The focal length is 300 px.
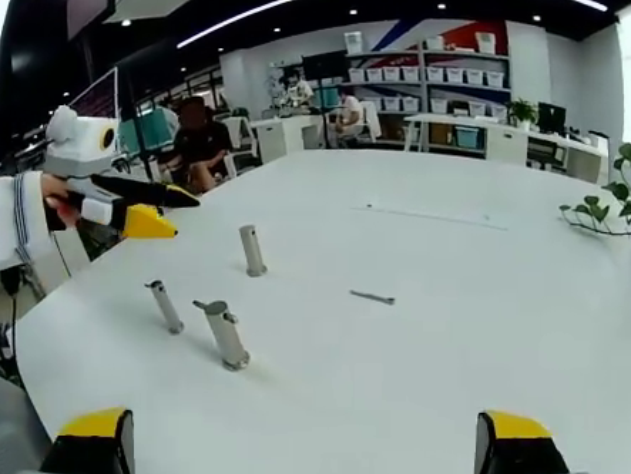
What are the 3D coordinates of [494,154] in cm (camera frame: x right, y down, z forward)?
(162.4, -80.2, 233.2)

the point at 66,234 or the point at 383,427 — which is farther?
the point at 66,234

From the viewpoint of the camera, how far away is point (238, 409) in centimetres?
20.3

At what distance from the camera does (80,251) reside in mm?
1506

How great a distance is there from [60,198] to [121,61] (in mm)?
1884

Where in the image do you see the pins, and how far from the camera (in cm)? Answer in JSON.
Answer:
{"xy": [225, 335], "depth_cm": 22.7}

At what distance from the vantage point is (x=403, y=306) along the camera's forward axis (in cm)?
29.9

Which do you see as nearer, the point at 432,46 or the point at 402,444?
the point at 402,444

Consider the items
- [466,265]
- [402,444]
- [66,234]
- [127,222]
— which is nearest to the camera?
[402,444]

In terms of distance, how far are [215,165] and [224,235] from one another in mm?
1980

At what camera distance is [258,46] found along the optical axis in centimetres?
550.9

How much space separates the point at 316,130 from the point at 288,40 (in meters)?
2.835

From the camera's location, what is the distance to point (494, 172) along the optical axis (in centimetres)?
76.9

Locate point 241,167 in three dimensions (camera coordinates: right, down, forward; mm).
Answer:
(-896, -885, 3613)

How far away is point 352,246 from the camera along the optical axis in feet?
1.400

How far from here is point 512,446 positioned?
6.0 centimetres

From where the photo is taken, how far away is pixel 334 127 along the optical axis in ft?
13.550

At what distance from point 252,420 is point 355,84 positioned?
5.750 m
